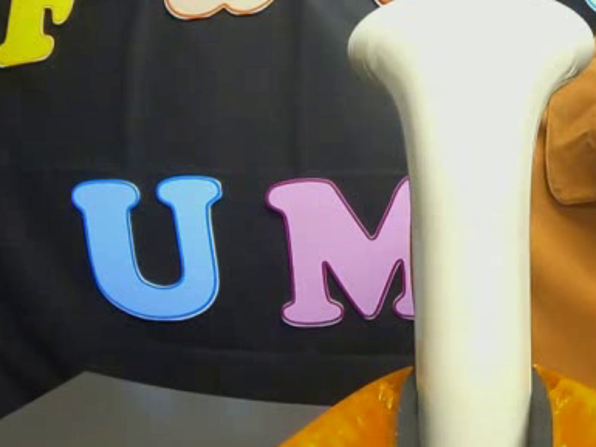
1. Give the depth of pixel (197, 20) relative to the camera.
about 912 millimetres
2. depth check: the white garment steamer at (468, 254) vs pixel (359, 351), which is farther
pixel (359, 351)
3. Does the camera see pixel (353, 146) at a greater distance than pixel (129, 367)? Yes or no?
no
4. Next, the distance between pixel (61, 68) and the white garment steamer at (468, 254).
about 1083 millimetres
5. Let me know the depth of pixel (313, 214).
about 930 millimetres
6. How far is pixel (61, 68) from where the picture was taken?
about 967 millimetres
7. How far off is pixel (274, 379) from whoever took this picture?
about 997 millimetres
